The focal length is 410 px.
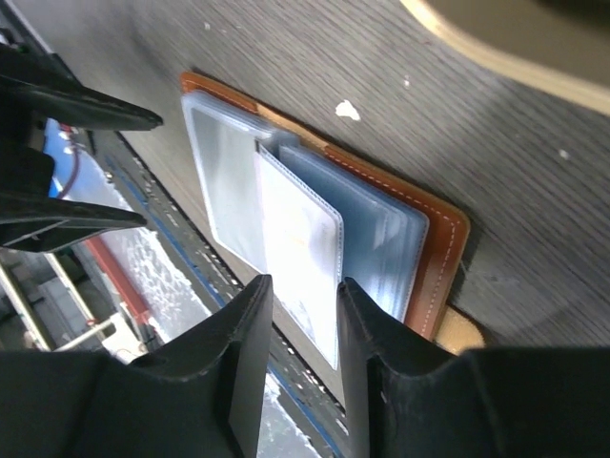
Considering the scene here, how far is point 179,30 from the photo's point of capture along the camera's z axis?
195 mm

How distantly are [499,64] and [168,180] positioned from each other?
298mm

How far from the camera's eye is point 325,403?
0.959 feet

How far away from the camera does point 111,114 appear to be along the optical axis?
221mm

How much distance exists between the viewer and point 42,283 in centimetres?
378.3

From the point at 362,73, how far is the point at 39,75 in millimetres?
173

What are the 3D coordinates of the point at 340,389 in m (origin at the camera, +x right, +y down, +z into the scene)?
(0.023, 0.102, 0.259)

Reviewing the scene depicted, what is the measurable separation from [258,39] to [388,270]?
98mm

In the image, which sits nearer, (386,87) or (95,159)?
(386,87)

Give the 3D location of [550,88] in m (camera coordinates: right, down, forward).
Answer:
(0.029, -0.016, 0.048)

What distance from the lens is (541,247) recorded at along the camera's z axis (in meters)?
0.108

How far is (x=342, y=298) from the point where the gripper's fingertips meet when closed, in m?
0.031

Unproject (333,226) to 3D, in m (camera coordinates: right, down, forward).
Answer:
(0.010, -0.001, 0.146)

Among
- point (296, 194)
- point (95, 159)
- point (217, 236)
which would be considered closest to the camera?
point (296, 194)

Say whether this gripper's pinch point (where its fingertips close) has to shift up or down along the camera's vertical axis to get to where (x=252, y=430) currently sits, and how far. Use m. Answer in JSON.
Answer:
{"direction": "down", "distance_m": 0.027}

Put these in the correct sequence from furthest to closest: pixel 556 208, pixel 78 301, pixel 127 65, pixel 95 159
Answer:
pixel 78 301 > pixel 95 159 > pixel 127 65 > pixel 556 208

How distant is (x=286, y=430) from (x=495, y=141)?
380 millimetres

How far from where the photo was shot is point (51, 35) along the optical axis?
373 millimetres

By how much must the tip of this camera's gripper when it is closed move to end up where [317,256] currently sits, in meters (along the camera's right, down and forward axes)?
(0.006, -0.009, 0.015)

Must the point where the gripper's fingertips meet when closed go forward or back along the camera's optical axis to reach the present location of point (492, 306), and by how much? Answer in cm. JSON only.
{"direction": "back", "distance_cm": 1.8}

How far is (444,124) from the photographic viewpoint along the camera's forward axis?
0.112 metres

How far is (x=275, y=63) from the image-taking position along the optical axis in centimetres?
15.4

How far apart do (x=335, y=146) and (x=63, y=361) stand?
124 mm

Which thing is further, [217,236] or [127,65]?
[127,65]

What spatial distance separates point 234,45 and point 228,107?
2.6cm

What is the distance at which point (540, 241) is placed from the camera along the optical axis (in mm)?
107

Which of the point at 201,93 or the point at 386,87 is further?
the point at 201,93
